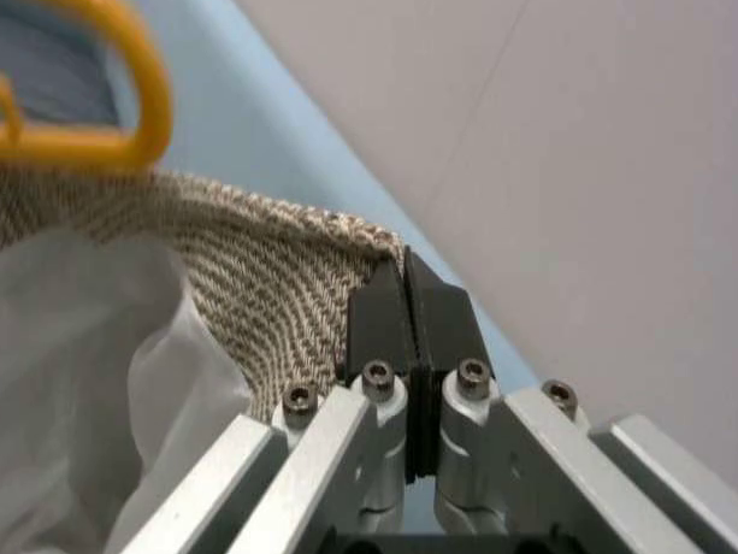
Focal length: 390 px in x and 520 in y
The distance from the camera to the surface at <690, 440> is 36.4 cm.
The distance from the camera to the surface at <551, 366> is 45.2 cm.
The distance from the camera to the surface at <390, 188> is 60.8 cm.
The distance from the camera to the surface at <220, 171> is 71.9 cm.
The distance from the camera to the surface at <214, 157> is 72.1 cm.
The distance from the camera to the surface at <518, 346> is 48.2 cm.
